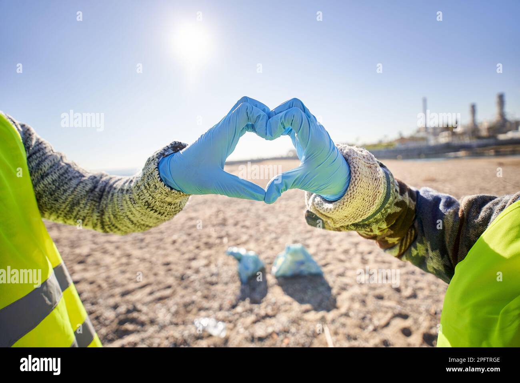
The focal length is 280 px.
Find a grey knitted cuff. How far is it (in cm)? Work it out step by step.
Position in the image: (356, 193)
Opposite edges: (326, 225), (377, 161)
Apparent size = sqrt((377 - 326)**2 + (225 - 161)**2) = 82 px
Real size ~ 11.4 cm
Distance = focal length * real size / apparent size = 280 * 11.4 / 82 = 38.9 cm
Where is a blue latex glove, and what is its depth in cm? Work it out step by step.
Position in the image: (215, 154)
Opposite edges: (181, 190), (265, 106)
Apparent size = sqrt((265 - 181)**2 + (190 - 106)**2) = 119 px
Real size ~ 17.4 cm
Distance = focal length * real size / apparent size = 280 * 17.4 / 119 = 40.9 cm
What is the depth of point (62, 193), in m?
0.416
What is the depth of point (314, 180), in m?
0.408
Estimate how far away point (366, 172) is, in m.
0.392
